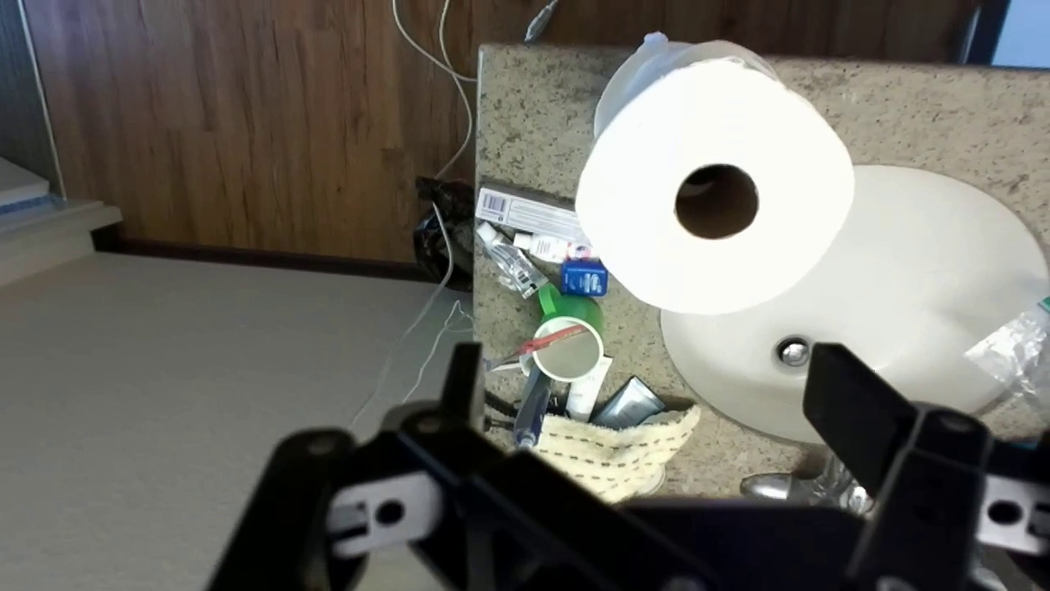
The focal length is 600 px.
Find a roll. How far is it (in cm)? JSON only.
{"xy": [716, 187], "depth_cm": 33.3}
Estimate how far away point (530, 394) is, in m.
0.637
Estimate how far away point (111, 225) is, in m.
1.707
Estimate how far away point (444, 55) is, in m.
1.443
